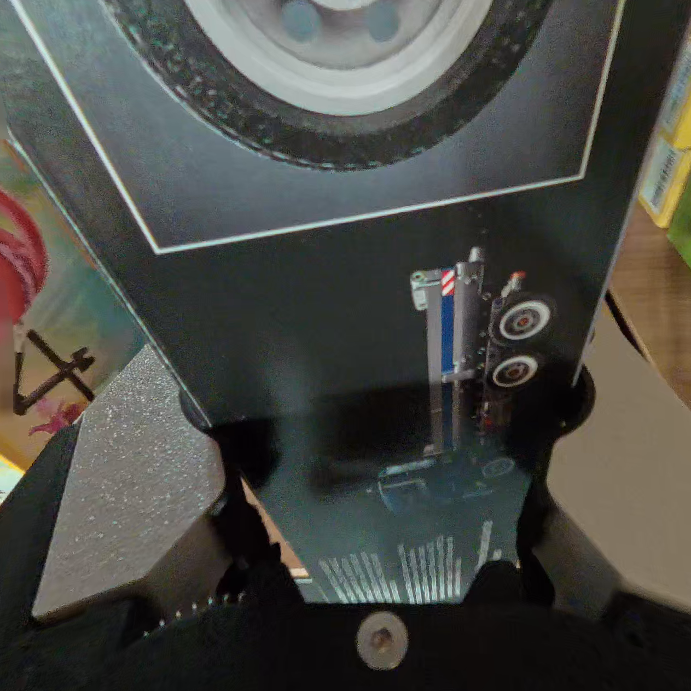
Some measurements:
So is the tall black box at (317, 265) further from the camera than 13 centimeters, would you say?
no
Can you tell how far pixel (68, 296) is from the camera?
about 30 centimeters
For this image, is pixel (311, 240) less than 3 centimeters away from the camera?
no
How far is pixel (222, 419) from where the picture was taken?
about 8 centimeters
Quick one: pixel (676, 425) or pixel (498, 10), which is farther out from the camera?
pixel (676, 425)
I need the depth offset of pixel (493, 511) relative to pixel (430, 232), please.
about 5 centimeters
Measure the straight-line distance from the tall black box at (317, 265) to pixel (493, 511).
about 9 centimeters
